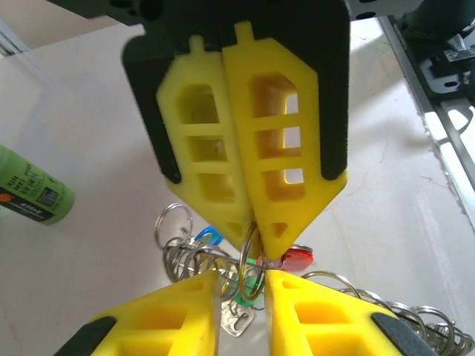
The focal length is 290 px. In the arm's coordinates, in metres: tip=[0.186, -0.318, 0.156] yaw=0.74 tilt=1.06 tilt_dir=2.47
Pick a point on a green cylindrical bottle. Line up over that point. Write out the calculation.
Green cylindrical bottle: at (30, 192)
Spot straight below the gripper: (299, 332)
Gap right in the picture: about -0.242 m
Gap up in the picture: about 0.125 m
Picture right, in the arm's axes = (cos(yaw), sin(yaw)) = (cos(0.74), sin(0.74)) = (0.738, 0.674)
Picture up, in the arm's axes = (-sin(yaw), cos(yaw)) = (-0.674, 0.738)
Move = gap right * picture right + gap up * picture up = -0.242 * (0.738, 0.674) + 0.125 * (-0.674, 0.738) = (-0.263, -0.071) m
Goal = tip + move = (0.186, -0.318) + (-0.263, -0.071) = (-0.077, -0.389) m
Length of the move = sqrt((-0.263)^2 + (-0.071)^2) = 0.272 m
Lined up before the move (within 0.02 m)? 0.272 >= 0.02, so no
